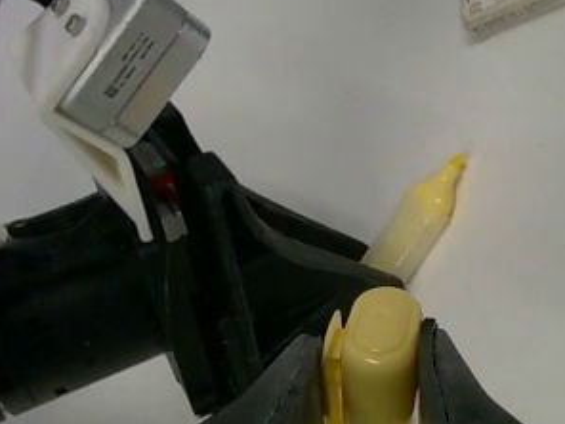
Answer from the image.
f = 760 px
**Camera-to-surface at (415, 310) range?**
About 5.4 in

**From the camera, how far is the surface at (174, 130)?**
About 11.0 in

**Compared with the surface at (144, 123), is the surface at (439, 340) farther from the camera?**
No

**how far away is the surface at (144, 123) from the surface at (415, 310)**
About 4.6 in

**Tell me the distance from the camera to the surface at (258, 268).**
About 10.6 in

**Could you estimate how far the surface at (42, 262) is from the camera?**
About 10.2 in

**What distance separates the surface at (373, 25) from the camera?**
About 14.8 in

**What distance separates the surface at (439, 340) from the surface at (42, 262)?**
About 6.6 in

